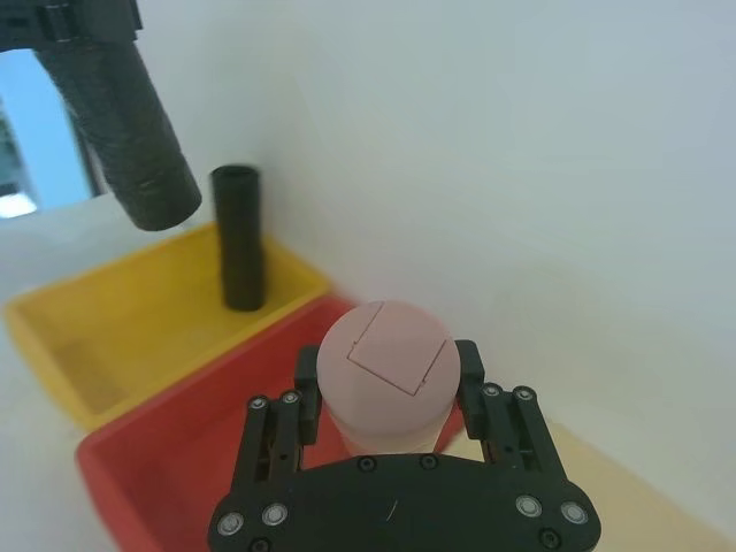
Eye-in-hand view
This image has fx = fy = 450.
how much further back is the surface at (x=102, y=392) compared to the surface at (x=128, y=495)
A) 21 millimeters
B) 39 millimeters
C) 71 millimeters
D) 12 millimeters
C
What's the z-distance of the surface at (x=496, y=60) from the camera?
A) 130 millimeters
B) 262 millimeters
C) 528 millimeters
B
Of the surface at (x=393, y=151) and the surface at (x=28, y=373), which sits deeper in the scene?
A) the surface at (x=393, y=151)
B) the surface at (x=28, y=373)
B
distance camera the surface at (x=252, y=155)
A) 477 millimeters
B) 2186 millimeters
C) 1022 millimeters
A
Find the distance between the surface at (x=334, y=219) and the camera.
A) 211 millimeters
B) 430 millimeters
B
